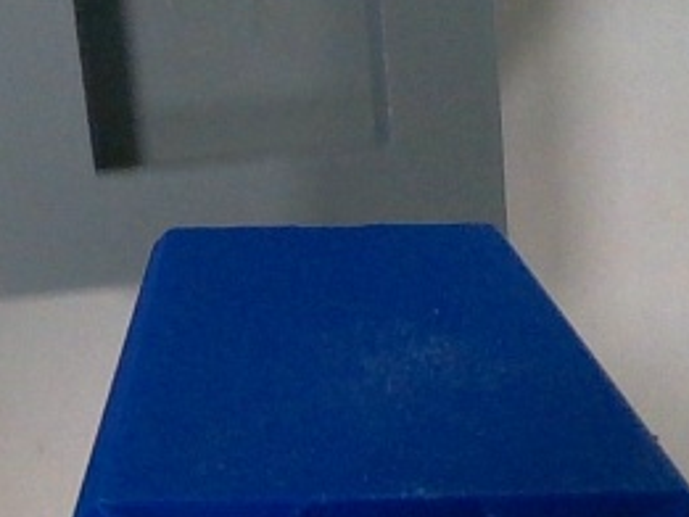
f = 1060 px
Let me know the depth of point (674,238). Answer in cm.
28.5
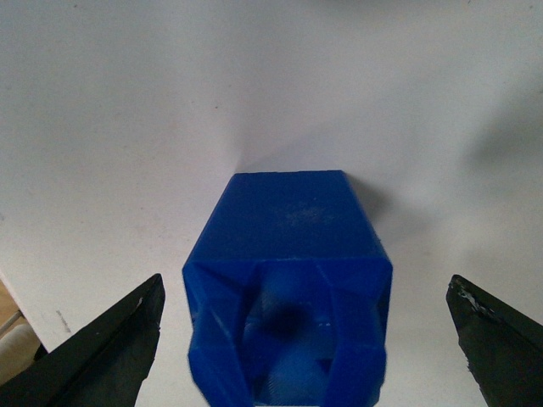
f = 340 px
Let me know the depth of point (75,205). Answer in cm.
13.9
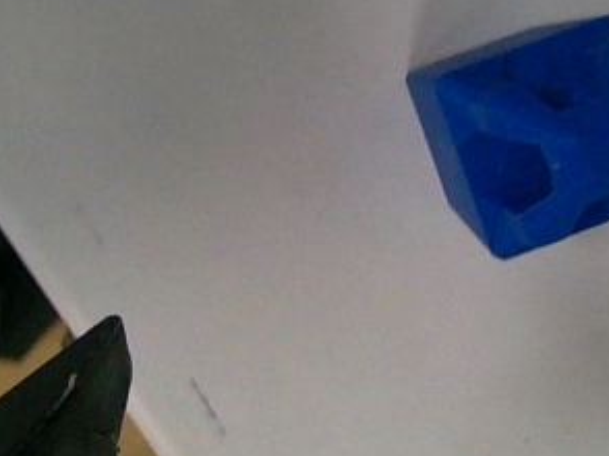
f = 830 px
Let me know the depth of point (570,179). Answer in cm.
16.1
